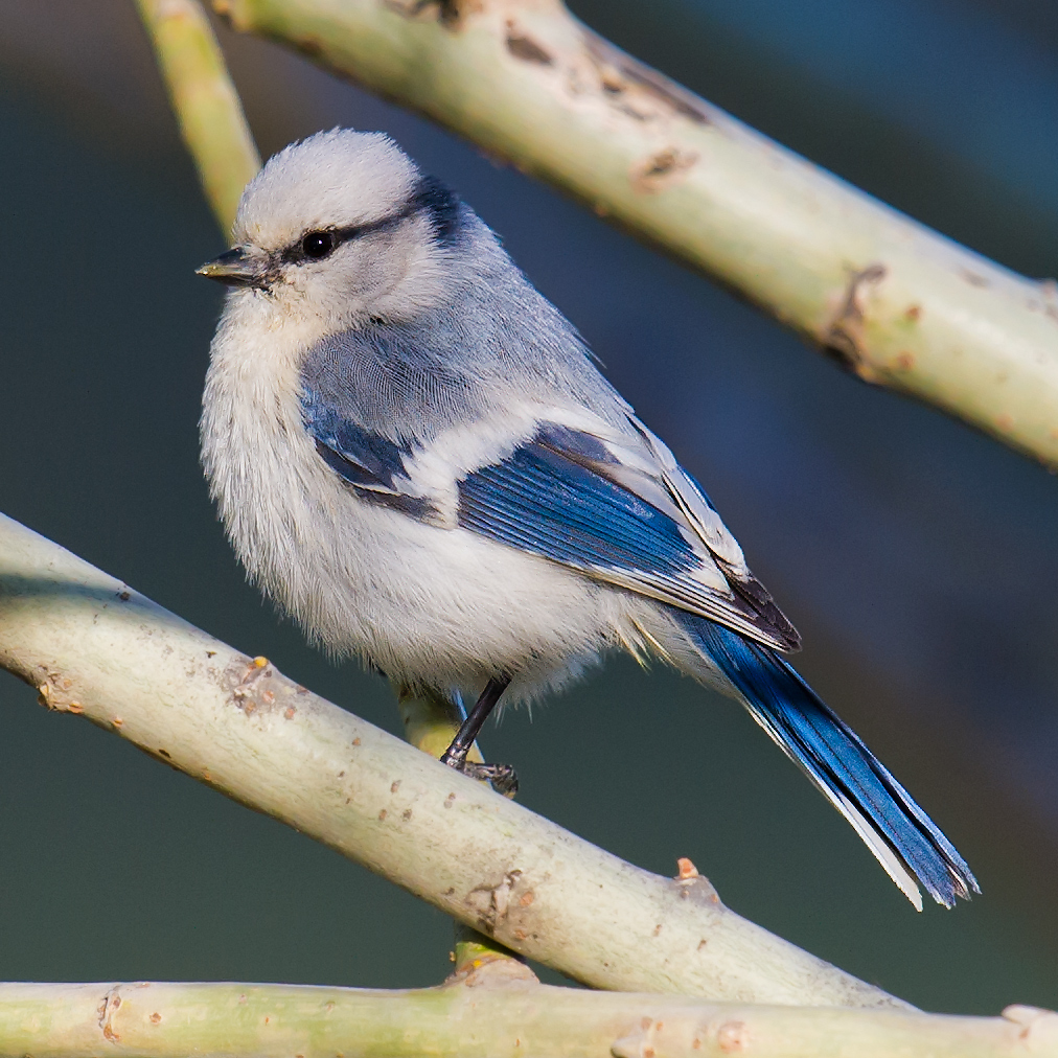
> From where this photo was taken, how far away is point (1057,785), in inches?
11.2 inches
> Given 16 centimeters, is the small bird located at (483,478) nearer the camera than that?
no
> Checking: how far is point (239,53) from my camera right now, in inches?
11.7 inches
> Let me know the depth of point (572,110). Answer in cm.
15.1 centimeters
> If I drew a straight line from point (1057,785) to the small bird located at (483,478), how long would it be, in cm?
11.0 centimeters
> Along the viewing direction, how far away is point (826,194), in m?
0.148 meters
